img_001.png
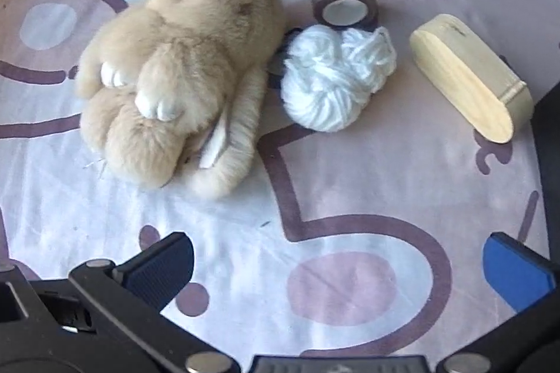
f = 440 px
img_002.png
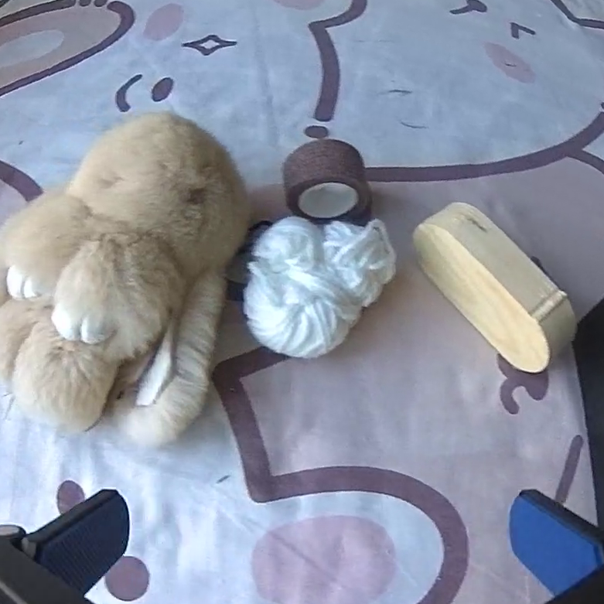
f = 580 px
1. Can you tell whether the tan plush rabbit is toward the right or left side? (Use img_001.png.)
Left
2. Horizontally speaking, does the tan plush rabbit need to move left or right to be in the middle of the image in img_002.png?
Right
